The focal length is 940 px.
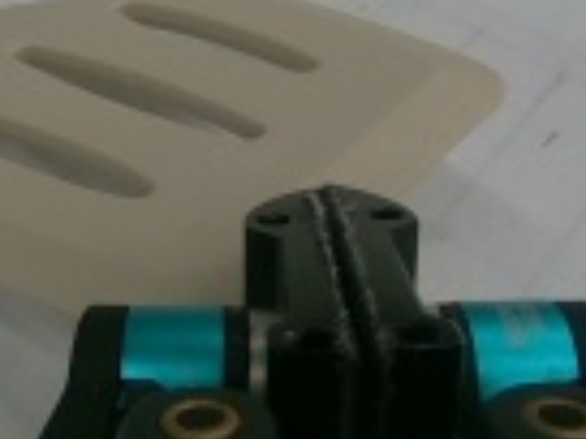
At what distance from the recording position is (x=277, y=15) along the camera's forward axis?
0.612 feet

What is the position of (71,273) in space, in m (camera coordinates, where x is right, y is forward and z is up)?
(-0.033, 0.135, -0.008)

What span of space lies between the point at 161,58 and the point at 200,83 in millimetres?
11

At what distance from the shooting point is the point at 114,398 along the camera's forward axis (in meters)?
0.081

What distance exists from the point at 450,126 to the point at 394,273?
87 mm

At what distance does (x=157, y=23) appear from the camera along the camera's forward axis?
0.190 metres

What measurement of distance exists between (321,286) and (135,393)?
20 millimetres

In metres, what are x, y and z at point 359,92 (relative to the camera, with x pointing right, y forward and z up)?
(0.012, 0.173, 0.023)

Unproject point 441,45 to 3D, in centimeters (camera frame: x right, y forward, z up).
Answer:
(3.0, 19.6, 3.6)

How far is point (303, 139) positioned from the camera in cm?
16.4

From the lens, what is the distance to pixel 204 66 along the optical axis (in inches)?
6.89

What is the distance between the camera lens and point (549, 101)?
188mm

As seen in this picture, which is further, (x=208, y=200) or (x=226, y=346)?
(x=208, y=200)

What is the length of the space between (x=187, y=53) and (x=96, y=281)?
0.201 ft

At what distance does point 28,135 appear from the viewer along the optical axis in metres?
0.167

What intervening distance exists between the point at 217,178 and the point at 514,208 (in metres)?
0.056

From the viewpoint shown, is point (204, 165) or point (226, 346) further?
point (204, 165)

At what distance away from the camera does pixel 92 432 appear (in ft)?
0.254

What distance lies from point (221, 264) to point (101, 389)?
0.053 metres

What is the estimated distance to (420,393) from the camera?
7.9cm
